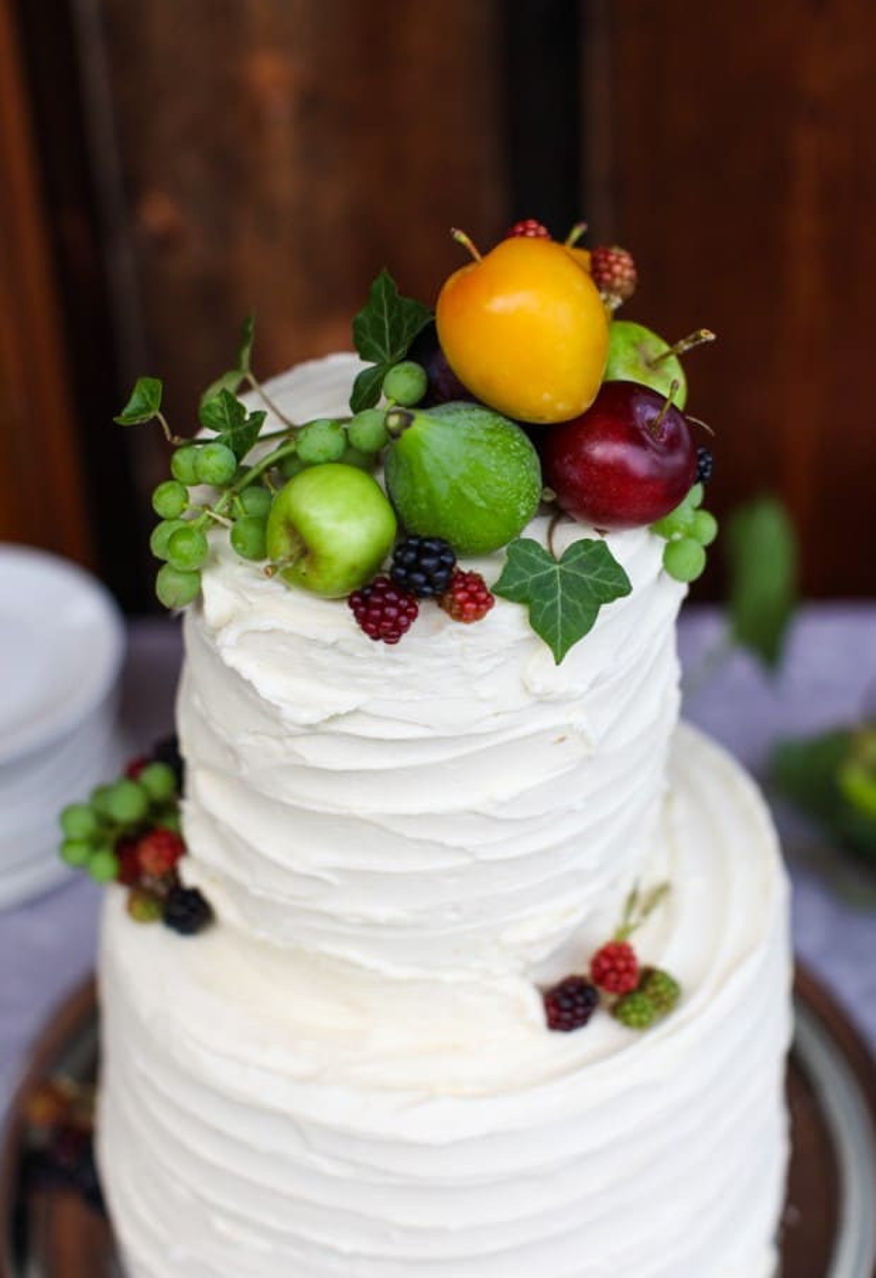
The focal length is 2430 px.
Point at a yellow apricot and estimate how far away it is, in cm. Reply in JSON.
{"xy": [526, 331], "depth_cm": 68.7}
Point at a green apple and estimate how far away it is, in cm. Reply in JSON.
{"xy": [329, 529], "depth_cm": 69.1}
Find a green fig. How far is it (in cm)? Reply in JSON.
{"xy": [461, 475], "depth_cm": 69.1}
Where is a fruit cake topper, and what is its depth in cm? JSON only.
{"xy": [455, 453], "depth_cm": 68.9}
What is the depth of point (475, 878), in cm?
75.4
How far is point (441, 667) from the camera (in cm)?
71.7
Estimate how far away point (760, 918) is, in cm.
83.9
